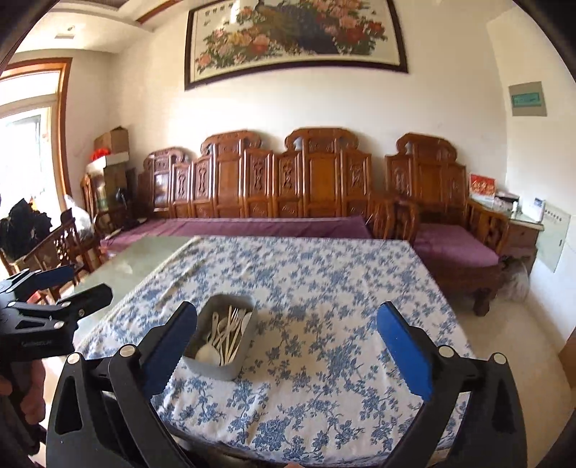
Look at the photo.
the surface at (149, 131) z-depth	165.7 centimetres
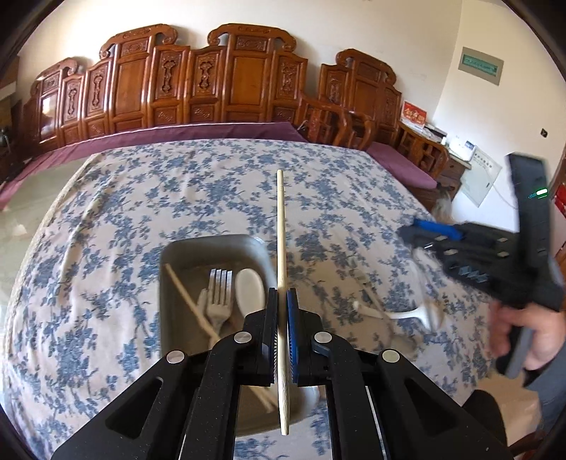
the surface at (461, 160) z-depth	117.0 centimetres
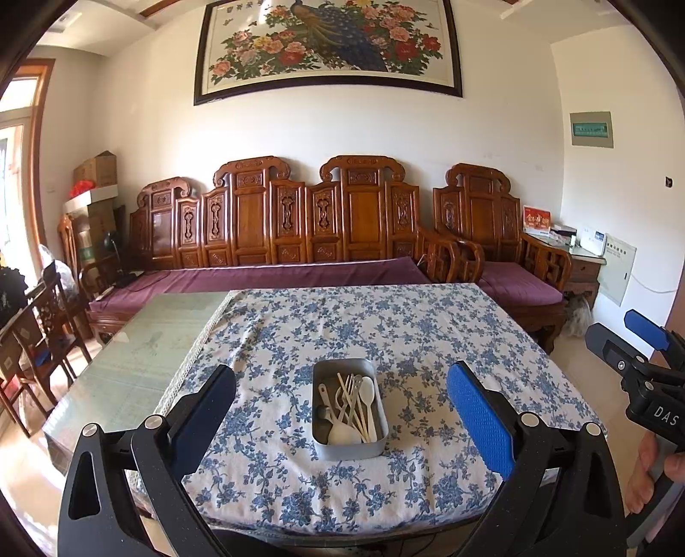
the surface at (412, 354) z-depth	62.8 centimetres
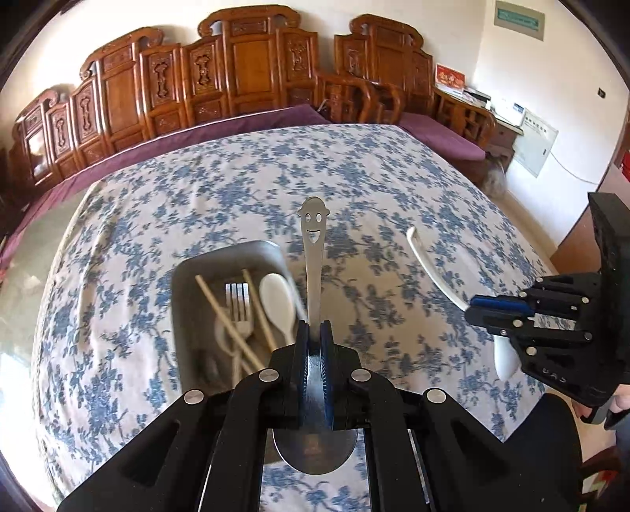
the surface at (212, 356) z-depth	22.6 centimetres
